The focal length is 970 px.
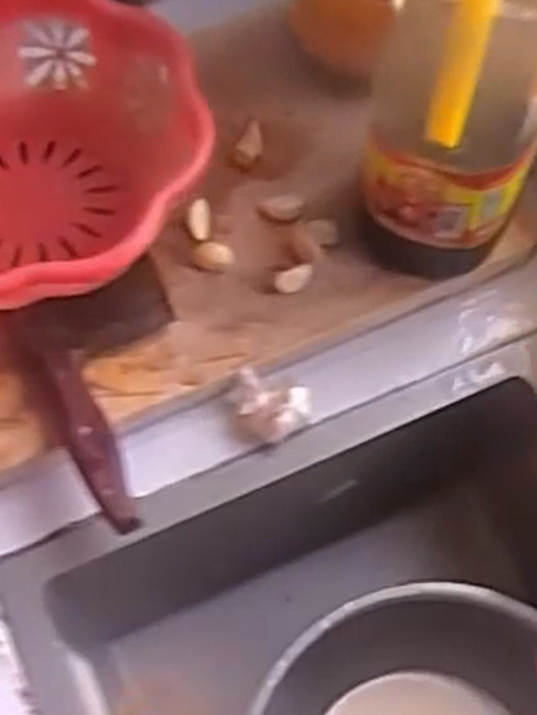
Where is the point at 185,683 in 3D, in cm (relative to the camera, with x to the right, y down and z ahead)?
(-6.3, 25.0, 73.5)

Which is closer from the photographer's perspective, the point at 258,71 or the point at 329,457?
the point at 329,457

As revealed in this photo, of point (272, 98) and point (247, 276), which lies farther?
point (272, 98)

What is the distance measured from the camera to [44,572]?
2.028ft

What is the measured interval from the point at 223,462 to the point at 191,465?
22 millimetres

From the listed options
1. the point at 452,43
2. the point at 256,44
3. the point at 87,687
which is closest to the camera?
the point at 452,43

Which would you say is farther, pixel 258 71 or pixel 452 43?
pixel 258 71

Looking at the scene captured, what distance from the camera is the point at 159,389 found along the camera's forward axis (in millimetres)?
644

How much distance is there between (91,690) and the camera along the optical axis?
59.7 centimetres

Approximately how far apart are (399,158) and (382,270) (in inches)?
4.62

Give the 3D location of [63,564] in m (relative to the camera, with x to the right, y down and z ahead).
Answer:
(-0.130, 0.132, 0.615)

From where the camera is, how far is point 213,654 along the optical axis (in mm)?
792

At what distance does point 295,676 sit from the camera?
789 millimetres

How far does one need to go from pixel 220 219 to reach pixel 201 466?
0.600ft

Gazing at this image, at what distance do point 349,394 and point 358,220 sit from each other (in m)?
0.124

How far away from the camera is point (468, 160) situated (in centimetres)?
56.7

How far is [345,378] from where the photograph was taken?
680 mm

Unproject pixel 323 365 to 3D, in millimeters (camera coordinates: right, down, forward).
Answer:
(39, 6, 682)

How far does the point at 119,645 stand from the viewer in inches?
31.19

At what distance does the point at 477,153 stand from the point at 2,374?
0.336 metres

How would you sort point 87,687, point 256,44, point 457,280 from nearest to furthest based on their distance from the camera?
point 87,687 → point 457,280 → point 256,44

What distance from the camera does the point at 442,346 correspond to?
27.04 inches

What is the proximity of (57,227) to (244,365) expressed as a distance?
164 mm
